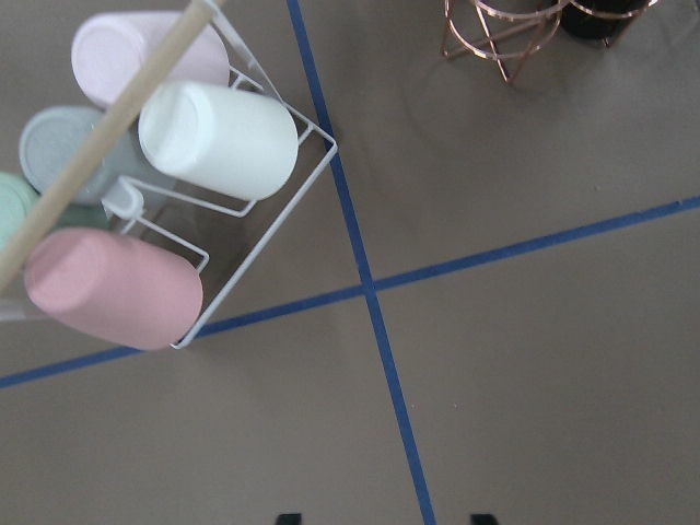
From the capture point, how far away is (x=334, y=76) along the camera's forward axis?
0.420m

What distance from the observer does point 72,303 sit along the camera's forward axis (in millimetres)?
277

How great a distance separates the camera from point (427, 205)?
1.364 feet

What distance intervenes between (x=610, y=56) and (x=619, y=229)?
0.141 m

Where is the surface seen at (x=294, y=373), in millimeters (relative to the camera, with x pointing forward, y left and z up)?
(417, 46, -89)

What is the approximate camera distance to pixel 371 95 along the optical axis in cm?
41.9

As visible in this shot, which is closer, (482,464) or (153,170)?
(153,170)

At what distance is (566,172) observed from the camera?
1.353 ft

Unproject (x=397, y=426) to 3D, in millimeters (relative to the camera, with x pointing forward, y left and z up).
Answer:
(413, -38, -130)

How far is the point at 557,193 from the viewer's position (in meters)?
0.412

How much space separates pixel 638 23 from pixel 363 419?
0.393 metres

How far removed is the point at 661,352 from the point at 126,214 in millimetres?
411

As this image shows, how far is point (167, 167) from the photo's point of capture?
0.277 m

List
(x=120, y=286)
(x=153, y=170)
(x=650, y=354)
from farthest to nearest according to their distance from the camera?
(x=650, y=354), (x=153, y=170), (x=120, y=286)

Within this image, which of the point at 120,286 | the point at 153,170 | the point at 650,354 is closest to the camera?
the point at 120,286

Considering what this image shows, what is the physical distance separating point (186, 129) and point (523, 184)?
26.8 centimetres

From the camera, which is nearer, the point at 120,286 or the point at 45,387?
the point at 120,286

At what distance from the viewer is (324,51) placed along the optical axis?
0.421 m

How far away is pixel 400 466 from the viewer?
0.412m

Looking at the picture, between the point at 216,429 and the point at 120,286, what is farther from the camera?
the point at 216,429

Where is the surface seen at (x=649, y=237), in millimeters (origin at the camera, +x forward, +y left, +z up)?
(409, -240, 22)

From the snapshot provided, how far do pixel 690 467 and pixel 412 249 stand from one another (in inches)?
11.11

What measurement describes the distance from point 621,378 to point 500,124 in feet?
0.747
